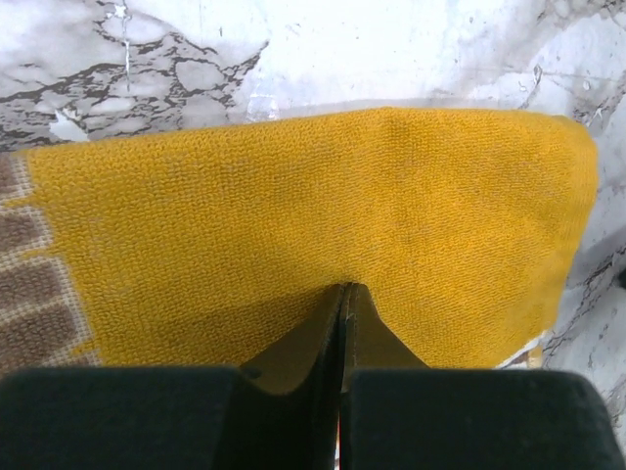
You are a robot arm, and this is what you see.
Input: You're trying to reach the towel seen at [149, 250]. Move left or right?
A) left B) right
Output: A
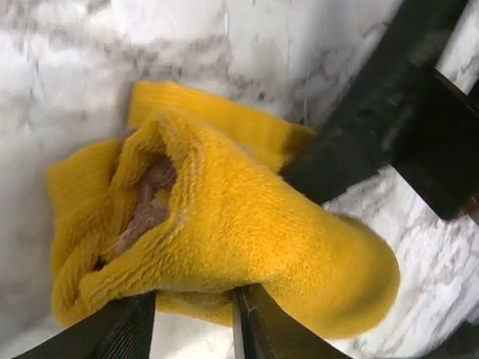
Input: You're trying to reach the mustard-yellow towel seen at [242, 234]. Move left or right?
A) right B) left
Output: A
